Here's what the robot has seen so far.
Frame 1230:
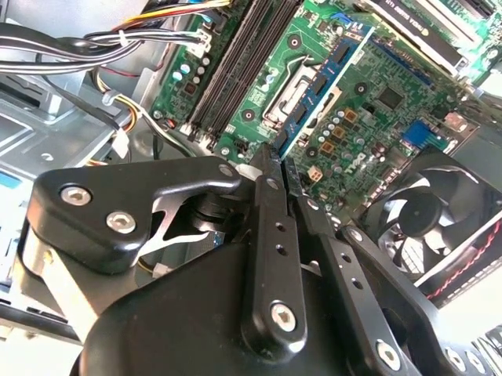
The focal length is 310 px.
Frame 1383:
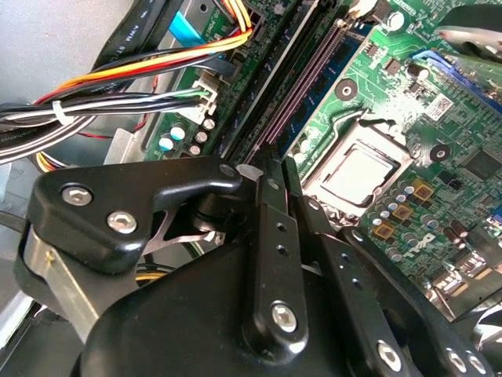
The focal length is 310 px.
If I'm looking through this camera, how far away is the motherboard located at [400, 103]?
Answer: 6.8 in
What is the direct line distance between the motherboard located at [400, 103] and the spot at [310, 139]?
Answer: 2.1 in
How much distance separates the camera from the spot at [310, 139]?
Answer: 7.2 in
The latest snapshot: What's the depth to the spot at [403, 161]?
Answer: 7.3 in
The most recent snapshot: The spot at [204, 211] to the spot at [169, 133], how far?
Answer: 3.2 in
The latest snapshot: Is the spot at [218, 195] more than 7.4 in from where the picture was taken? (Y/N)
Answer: N
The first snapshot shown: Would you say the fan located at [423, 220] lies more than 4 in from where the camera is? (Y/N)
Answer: Y
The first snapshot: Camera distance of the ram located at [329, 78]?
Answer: 6.0 in
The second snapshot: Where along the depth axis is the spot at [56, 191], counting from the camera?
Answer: 2.8 in
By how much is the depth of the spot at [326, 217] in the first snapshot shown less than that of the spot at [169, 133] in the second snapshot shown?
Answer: 2.2 in
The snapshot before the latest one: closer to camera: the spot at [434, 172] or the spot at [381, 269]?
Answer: the spot at [381, 269]
